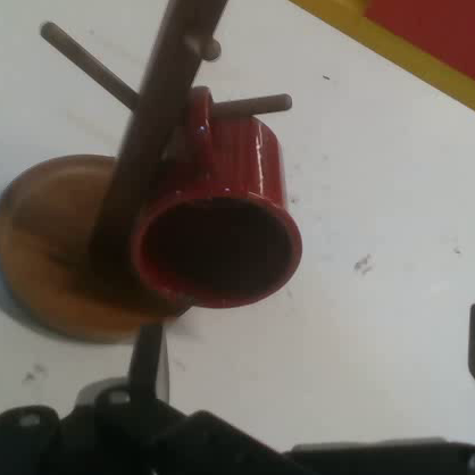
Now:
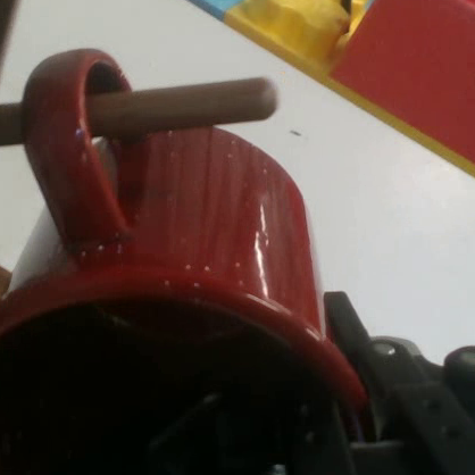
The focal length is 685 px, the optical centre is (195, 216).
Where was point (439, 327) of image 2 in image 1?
[416, 208]
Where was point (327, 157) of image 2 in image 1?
[349, 94]
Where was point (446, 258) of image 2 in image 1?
[429, 163]
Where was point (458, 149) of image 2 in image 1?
[469, 73]
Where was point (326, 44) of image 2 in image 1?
out of view
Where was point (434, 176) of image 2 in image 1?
[430, 104]
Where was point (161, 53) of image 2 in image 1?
[230, 23]
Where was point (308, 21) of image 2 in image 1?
out of view
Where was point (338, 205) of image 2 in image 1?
[353, 129]
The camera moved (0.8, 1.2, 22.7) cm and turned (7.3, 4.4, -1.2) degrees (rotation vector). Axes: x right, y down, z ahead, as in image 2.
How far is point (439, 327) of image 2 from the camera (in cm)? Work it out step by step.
Match in image 1: (416, 208)
Lens distortion: small
With the camera's turn undone = (416, 208) rotated by (-7.3, -4.4, 1.2) degrees = (360, 299)
Shift in x = 360 − 439 = -79 px
Pixels from centre = 360 − 195 = 165 px
Depth = (focal length × move right − pixels from centre × move ahead) ÷ shift = (685 × 0.8 − 165 × 22.7) ÷ (-79) = (548 − 3745.5) ÷ (-79) = -3197.5 ÷ (-79) = 40.5 cm
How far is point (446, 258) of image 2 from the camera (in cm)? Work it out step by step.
Match in image 1: (429, 163)
Lens distortion: small
With the camera's turn undone = (429, 163) rotated by (-7.3, -4.4, 1.2) degrees = (371, 255)
Shift in x = 371 − 446 = -75 px
Pixels from centre = 371 − 195 = 176 px
Depth = (focal length × move right − pixels from centre × move ahead) ÷ shift = (685 × 0.8 − 176 × 22.7) ÷ (-75) = (548 − 3995.2) ÷ (-75) = -3447.2 ÷ (-75) = 46.0 cm
